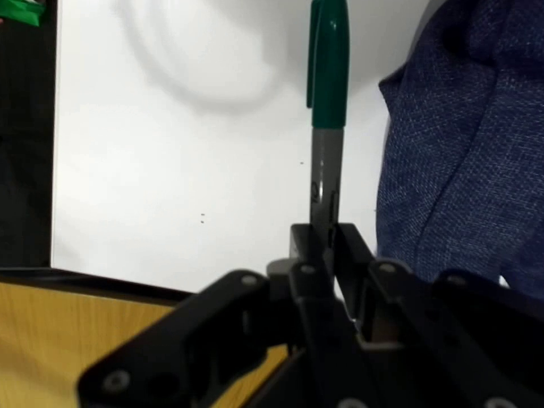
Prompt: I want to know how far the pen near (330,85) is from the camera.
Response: 154 millimetres

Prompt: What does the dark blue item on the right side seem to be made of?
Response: Woven fabric

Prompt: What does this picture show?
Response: A black robotic gripper holds a green-capped marker over a white surface, with dark blue fabric on the right and a wood-coloured surface at the lower left.

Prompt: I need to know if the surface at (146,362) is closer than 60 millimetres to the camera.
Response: Nope

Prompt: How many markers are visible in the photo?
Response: One

